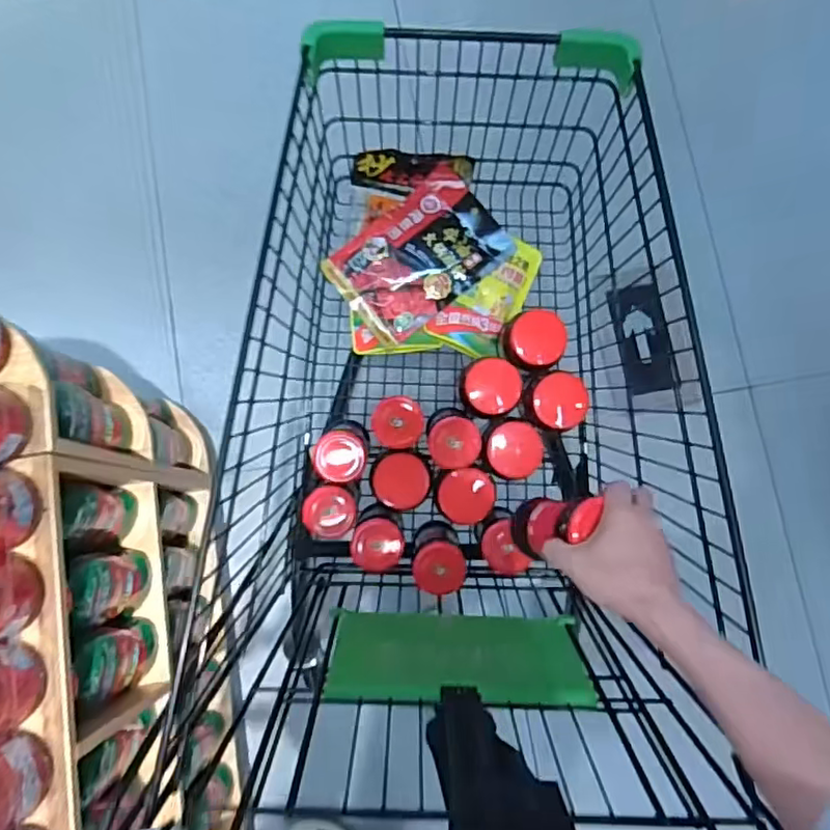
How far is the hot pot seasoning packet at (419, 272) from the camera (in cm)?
88.7
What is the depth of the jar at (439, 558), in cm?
84.4
